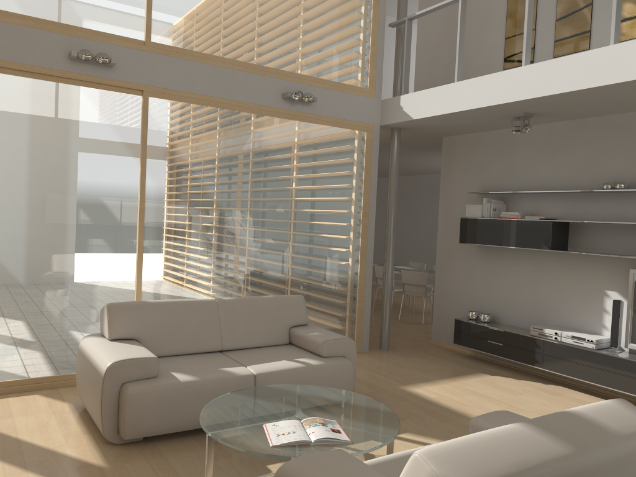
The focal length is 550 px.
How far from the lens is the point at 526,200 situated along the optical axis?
6.10 metres

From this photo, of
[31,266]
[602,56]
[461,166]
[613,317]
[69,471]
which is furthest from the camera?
[461,166]

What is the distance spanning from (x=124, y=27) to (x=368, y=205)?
319 cm

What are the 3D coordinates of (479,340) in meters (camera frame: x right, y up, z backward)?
(1.82, -1.15, -6.24)

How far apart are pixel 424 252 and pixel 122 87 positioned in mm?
9043

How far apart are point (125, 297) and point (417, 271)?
216 inches

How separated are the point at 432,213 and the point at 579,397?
7.65 meters

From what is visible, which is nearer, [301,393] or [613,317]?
[301,393]

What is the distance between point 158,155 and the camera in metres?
5.10

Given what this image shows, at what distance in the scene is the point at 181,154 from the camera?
17.2 feet

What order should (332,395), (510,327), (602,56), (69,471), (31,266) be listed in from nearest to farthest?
(69,471)
(332,395)
(602,56)
(31,266)
(510,327)

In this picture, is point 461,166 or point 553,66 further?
point 461,166

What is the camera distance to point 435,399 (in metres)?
4.92

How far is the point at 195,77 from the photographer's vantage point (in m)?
5.26

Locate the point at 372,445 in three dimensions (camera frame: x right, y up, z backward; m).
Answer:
(0.29, -1.10, -2.94)

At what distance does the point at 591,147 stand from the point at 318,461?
4611 millimetres

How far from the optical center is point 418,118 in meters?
5.98

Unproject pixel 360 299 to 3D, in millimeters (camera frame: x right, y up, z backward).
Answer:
(503, -715, -6508)

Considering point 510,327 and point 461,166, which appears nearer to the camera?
point 510,327

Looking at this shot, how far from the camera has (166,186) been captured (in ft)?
16.9

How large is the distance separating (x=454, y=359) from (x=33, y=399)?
435 cm

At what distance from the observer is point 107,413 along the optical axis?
3.59 meters

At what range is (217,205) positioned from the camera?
215 inches
